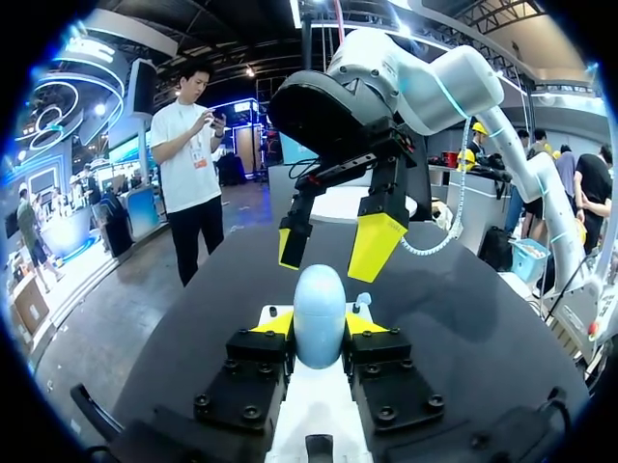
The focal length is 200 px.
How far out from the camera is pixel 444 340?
20.7cm

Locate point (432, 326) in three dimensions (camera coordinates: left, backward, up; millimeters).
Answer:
(-161, -235, -128)

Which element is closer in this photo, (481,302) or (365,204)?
(365,204)

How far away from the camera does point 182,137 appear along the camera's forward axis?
28.35 inches

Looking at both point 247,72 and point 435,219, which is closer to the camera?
point 435,219

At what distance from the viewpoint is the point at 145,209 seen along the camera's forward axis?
2.211m

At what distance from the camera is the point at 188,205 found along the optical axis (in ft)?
2.954

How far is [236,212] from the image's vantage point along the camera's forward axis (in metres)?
3.025

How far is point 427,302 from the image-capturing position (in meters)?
0.285

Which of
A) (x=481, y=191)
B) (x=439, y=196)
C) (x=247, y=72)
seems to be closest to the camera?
(x=481, y=191)

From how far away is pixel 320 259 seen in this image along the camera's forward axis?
430 mm

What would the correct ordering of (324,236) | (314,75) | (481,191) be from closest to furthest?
1. (314,75)
2. (324,236)
3. (481,191)

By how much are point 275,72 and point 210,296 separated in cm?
616.2

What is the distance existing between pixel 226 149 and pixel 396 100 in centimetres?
593.0

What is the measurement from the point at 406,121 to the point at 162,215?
4321 mm

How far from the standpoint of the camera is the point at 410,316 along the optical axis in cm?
26.0

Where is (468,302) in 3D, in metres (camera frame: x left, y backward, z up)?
(-0.258, -0.265, -0.114)

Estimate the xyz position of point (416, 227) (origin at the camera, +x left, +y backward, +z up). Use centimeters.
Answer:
(-30.8, -58.5, 2.8)

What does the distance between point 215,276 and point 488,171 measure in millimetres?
2198

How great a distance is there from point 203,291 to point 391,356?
35.7 cm

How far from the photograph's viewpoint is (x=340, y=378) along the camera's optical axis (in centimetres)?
17.6

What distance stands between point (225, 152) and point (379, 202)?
231.54 inches

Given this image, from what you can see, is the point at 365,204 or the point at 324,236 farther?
the point at 324,236
